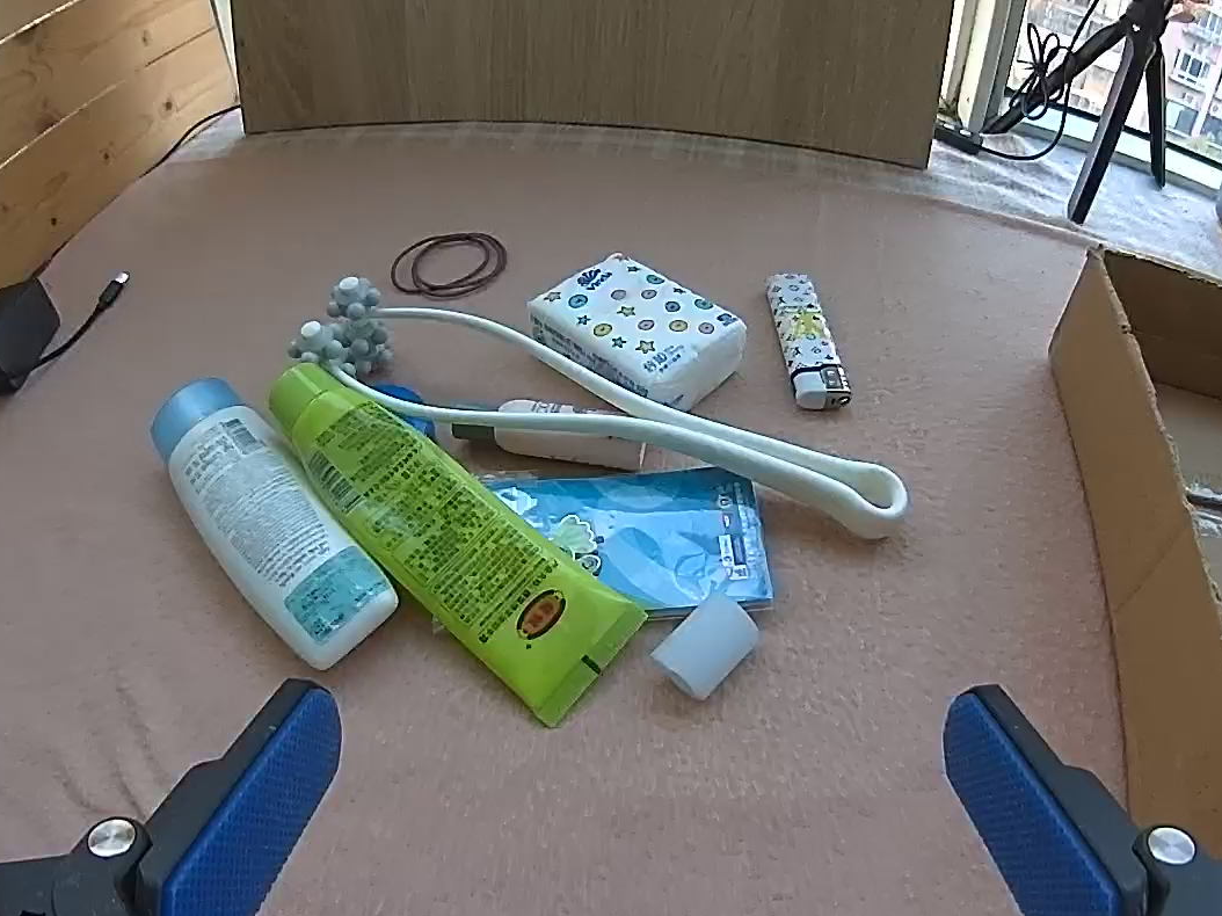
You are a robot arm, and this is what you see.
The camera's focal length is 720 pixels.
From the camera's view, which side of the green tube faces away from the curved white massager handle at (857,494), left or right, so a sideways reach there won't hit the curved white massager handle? left
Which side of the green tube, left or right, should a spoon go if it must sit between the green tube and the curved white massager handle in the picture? right
